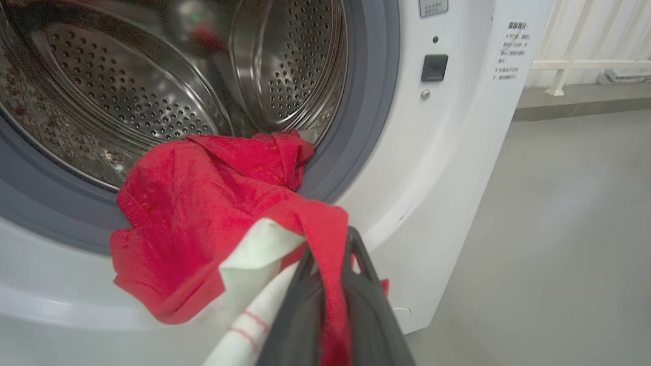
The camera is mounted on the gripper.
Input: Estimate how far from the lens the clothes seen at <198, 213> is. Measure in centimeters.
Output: About 21.0 centimeters
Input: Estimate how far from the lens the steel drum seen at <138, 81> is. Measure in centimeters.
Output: About 49.2 centimeters
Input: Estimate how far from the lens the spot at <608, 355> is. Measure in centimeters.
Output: About 44.3 centimeters
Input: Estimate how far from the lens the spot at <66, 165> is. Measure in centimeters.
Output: About 27.3 centimeters
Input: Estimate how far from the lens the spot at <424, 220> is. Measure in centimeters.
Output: About 31.5 centimeters
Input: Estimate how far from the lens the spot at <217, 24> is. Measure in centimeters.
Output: About 47.8 centimeters
